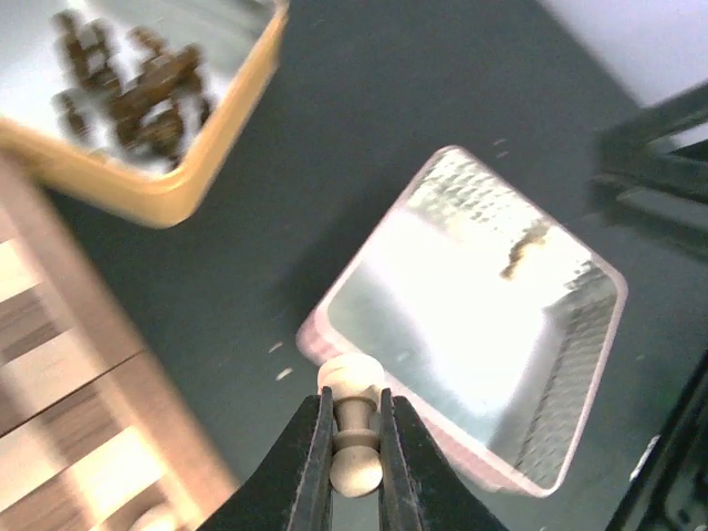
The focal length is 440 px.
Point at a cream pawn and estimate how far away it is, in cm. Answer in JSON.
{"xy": [353, 426], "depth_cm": 8.3}
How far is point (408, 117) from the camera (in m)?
0.371
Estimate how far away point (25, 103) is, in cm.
27.5
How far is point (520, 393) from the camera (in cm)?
30.7
